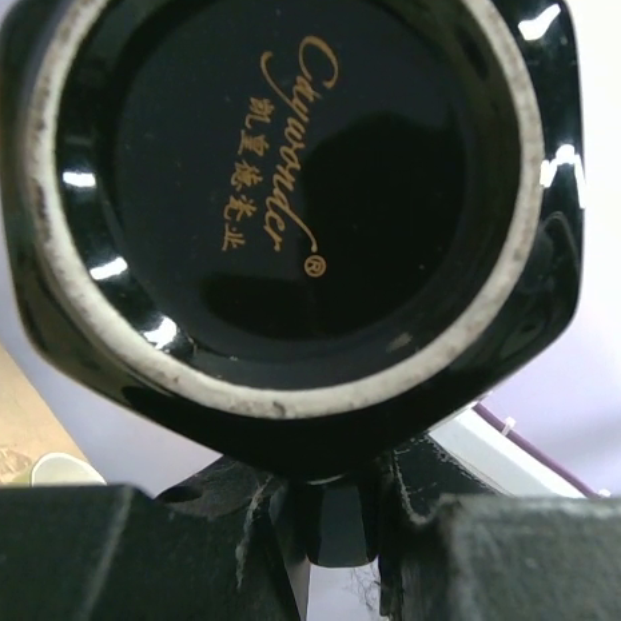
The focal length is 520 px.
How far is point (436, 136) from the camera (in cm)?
7.6
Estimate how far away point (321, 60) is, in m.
0.07
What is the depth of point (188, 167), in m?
0.08
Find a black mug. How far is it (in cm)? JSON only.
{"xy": [291, 199], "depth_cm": 7.6}
